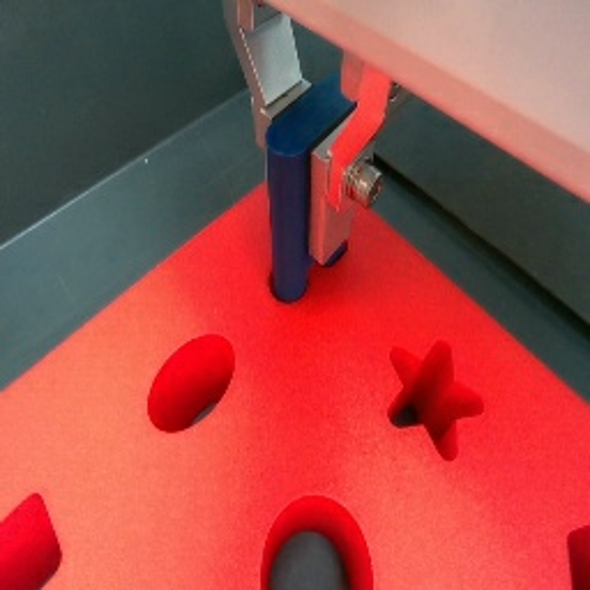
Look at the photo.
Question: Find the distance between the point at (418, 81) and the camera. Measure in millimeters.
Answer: 72 millimeters or so.

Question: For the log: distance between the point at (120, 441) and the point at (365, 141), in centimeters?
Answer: Looks like 11.4 centimeters.

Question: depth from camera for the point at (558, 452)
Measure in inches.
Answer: About 5.1 inches.

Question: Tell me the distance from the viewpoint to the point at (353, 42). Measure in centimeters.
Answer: Depth: 7.9 centimeters.

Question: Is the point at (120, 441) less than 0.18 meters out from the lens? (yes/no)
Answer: yes

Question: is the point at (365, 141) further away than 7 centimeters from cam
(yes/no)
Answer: yes

